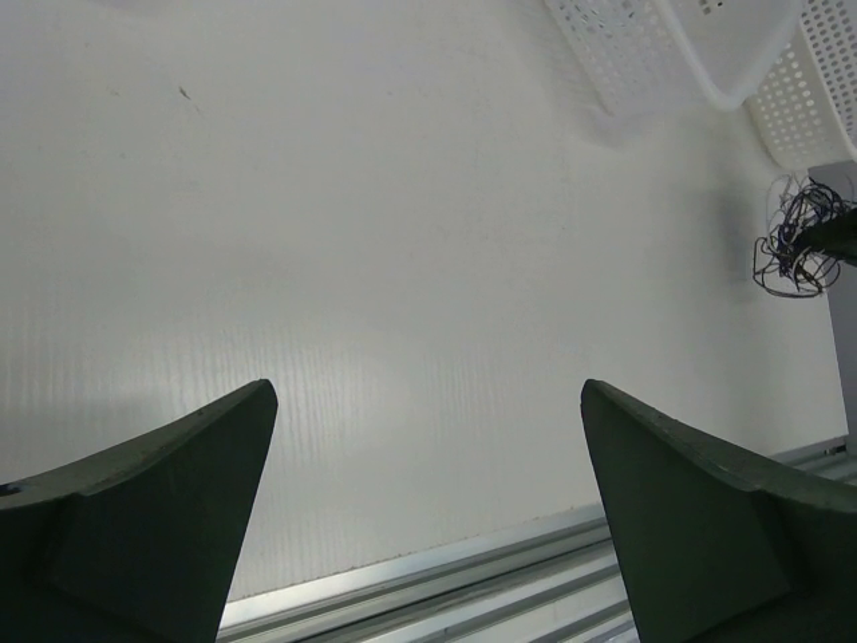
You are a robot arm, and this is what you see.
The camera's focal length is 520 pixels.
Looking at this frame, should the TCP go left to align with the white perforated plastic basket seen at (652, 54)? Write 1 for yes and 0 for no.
0
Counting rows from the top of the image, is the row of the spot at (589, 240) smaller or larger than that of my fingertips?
smaller
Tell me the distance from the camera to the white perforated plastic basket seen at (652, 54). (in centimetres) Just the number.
39.5
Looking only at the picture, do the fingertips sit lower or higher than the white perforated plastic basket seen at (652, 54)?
lower
